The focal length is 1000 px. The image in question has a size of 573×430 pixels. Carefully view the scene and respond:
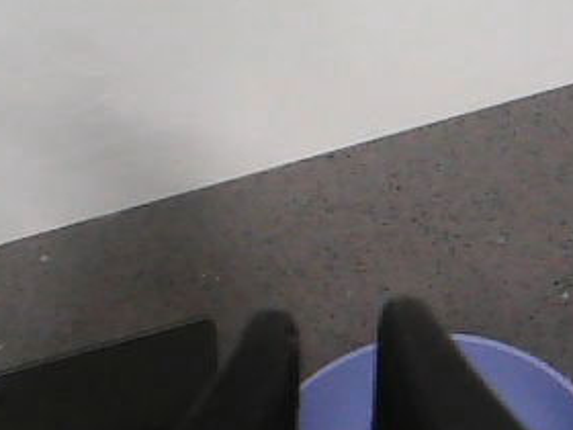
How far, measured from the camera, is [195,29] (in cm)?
54.8

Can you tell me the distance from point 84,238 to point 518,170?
264 millimetres

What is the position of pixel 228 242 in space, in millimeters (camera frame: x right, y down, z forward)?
(-34, 16, 587)

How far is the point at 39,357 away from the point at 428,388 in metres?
0.504

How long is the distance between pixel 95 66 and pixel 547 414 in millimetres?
306

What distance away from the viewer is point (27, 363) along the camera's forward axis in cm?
56.3

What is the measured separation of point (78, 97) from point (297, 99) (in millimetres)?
126

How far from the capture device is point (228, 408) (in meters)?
0.091

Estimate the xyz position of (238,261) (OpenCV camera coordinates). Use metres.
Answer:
(-0.027, 0.026, 0.575)

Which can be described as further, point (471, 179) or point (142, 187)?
point (142, 187)

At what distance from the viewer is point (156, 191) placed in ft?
2.058

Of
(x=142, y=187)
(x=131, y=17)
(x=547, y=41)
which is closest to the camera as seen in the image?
(x=131, y=17)

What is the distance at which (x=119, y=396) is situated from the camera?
52.9cm

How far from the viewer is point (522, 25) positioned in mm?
565

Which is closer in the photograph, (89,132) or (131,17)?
(131,17)

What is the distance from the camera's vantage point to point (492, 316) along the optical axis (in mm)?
503

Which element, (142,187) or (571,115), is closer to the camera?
(571,115)

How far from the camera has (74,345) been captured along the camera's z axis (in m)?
0.569

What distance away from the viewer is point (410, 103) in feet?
1.986

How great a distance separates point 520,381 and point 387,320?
0.307 metres

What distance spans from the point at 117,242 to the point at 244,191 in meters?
0.081

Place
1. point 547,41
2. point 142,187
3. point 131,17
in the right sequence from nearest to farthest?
point 131,17, point 547,41, point 142,187

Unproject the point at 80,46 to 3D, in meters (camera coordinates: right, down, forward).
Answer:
(-0.111, -0.091, 0.543)
